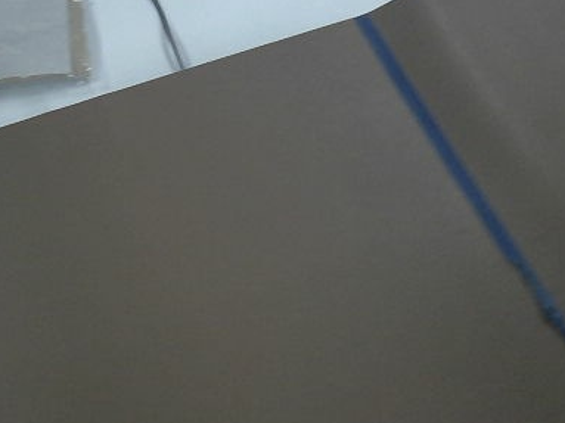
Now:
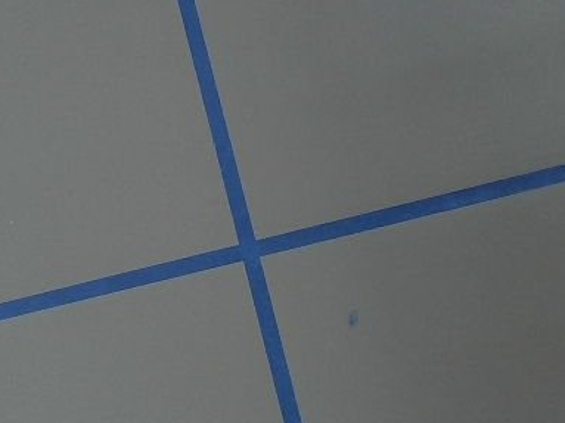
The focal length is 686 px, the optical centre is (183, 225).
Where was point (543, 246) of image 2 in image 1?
out of view
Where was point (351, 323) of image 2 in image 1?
out of view
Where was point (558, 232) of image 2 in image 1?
out of view
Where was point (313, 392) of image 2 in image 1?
out of view
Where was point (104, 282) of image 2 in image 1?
out of view
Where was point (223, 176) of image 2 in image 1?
out of view
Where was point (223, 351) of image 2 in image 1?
out of view
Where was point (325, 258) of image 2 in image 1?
out of view
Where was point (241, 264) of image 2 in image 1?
out of view
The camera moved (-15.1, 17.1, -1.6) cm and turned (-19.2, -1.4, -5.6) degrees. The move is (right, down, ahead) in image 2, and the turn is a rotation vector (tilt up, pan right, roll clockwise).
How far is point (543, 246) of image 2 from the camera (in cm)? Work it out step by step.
Same point in image 1: out of view, so can't triangulate
Depth: about 39.3 cm
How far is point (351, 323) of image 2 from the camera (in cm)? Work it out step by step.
Same point in image 1: out of view, so can't triangulate
Depth: about 40.0 cm
